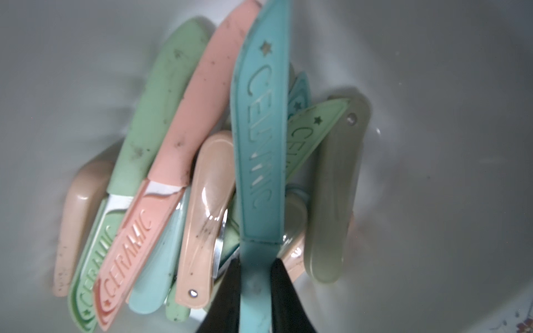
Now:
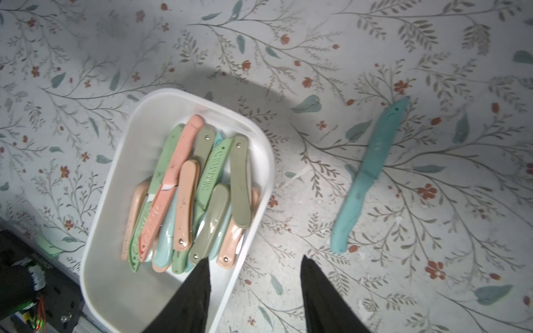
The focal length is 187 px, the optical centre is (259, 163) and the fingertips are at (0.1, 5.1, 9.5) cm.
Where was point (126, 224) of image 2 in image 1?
[57, 248]
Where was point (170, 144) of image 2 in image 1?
[168, 75]
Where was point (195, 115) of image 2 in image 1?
[249, 2]
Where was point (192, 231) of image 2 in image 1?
[215, 275]
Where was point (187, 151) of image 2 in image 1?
[219, 110]
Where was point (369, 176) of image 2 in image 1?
out of view
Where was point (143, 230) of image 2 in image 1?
[105, 270]
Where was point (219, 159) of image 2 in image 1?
[300, 144]
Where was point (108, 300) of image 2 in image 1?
out of view
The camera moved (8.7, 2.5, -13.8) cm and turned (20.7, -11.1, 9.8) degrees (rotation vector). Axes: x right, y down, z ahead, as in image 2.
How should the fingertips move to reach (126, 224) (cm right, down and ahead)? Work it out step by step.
In image 1: (57, 248)
Lens distortion: small
Without the rotation = (57, 248) rotated by (-20.7, 11.1, -9.8) degrees = (103, 360)
Disparity in y = 360 - 224 = 136 px
Pixels from centre = 360 - 163 = 197 px
Depth = (focal length · move down - pixels from centre · move ahead) / disparity = (187 · 2.5 - 197 · (-13.8)) / 136 = (467.5 - (-2718.6)) / 136 = 3186.1 / 136 = 23.4 cm
Right of the camera ≈ -16.6 cm
Down from the camera ≈ 7.2 cm
Offset = (right, down, depth) - fingertips = (-16.6, 7.2, 23.4) - (0.1, 5.1, 9.5) = (-16.7, 2.1, 13.9) cm
Would closing now pinch that exact spot? no
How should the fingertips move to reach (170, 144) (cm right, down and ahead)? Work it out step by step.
In image 1: (168, 75)
Lens distortion: small
Without the rotation = (168, 75) rotated by (-20.7, 11.1, -9.8) degrees = (209, 163)
Disparity in x = 209 - 170 = 39 px
Pixels from centre = 209 - 259 = -50 px
Depth = (focal length · move right - pixels from centre · move ahead) / disparity = (187 · 8.7 - (-50) · (-13.8)) / 39 = (1626.9 - 690) / 39 = 936.9 / 39 = 24.0 cm
Right of the camera ≈ -11.5 cm
Down from the camera ≈ -2.3 cm
Offset = (right, down, depth) - fingertips = (-11.5, -2.3, 24.0) - (0.1, 5.1, 9.5) = (-11.6, -7.4, 14.5) cm
Would closing now pinch that exact spot? no
